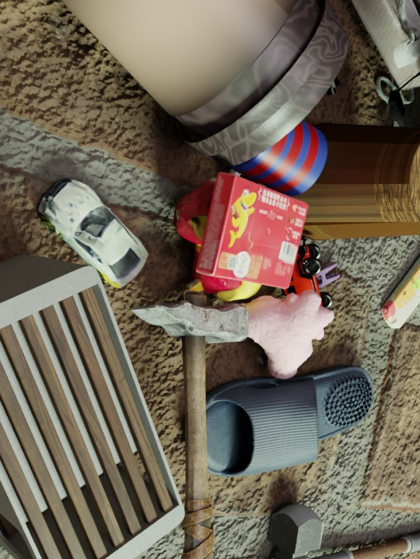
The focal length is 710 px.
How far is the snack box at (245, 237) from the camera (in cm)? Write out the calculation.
Edge pixels: (263, 185), (241, 281)
True size ~ 9.1 cm
Size in pixels = sqrt((263 - 241)**2 + (281 - 185)**2) = 98 px
Depth = focal length * true size / size in pixels = 710 * 9.1 / 98 = 65.9 cm
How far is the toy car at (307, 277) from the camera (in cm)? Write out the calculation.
Edge pixels: (305, 236), (286, 296)
True size ~ 6.7 cm
Size in pixels = sqrt((305 - 286)**2 + (296 - 236)**2) = 63 px
Depth = focal length * true size / size in pixels = 710 * 6.7 / 63 = 75.5 cm
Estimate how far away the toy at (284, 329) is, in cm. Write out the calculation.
Edge pixels: (247, 314), (334, 315)
True size ~ 9.0 cm
Size in pixels = sqrt((334 - 247)**2 + (315 - 314)**2) = 87 px
Depth = focal length * true size / size in pixels = 710 * 9.0 / 87 = 73.4 cm
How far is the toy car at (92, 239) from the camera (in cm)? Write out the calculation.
Edge pixels: (50, 187), (137, 274)
True size ~ 10.6 cm
Size in pixels = sqrt((137 - 50)**2 + (274 - 187)**2) = 123 px
Depth = focal length * true size / size in pixels = 710 * 10.6 / 123 = 61.2 cm
